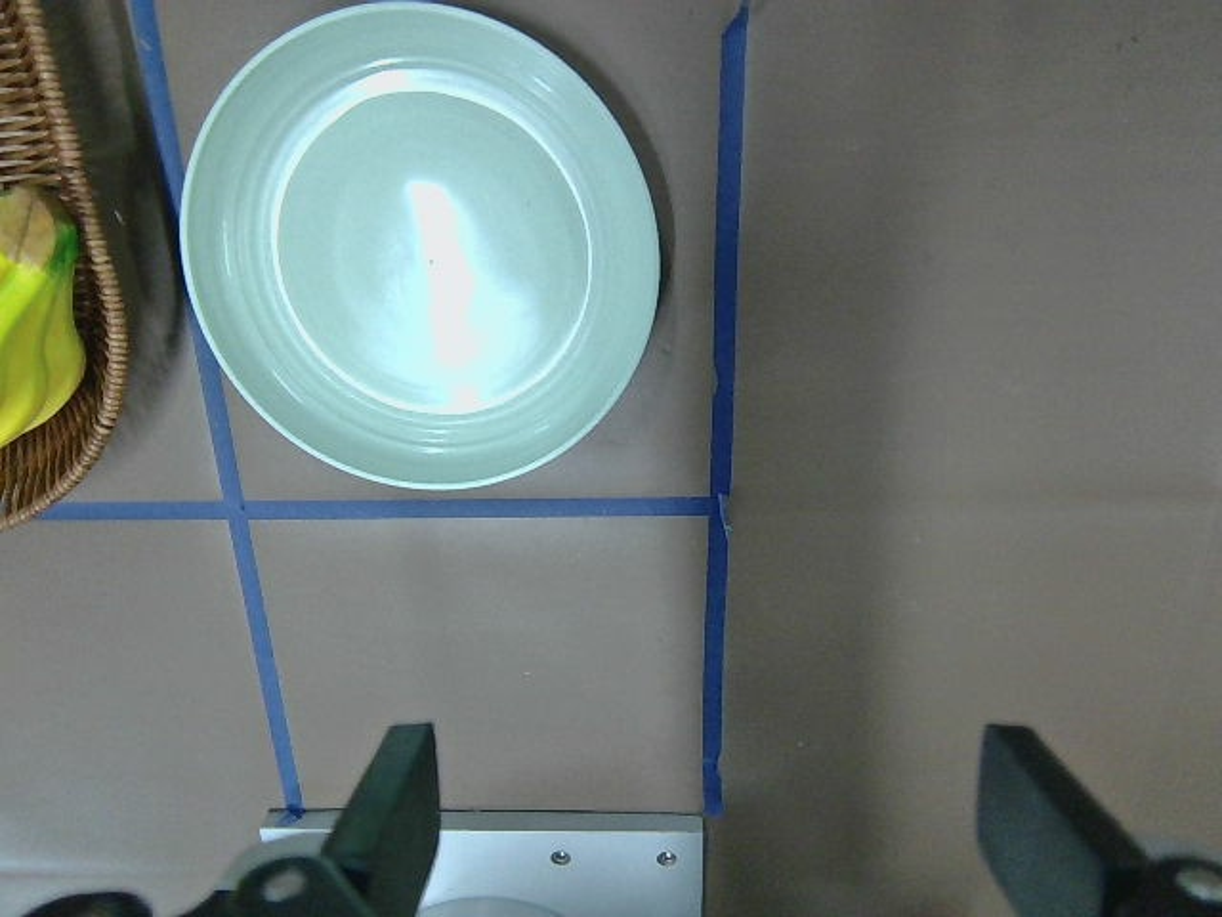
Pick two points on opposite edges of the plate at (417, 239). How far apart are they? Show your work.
Real size ≈ 19.4 cm
Edges: (213, 349), (626, 142)
Size in the image = √((626 - 213)² + (349 - 142)²) = 462 px
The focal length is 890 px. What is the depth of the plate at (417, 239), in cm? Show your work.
Depth = focal length · real size / size in the image = 890 · 19.4 / 462 = 37.4 cm
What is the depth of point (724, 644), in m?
0.46
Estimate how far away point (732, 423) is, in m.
0.41
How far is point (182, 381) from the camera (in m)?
0.41
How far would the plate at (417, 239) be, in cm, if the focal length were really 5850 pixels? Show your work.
Depth = focal length · real size / size in the image = 5850 · 19.4 / 462 = 245.6 cm
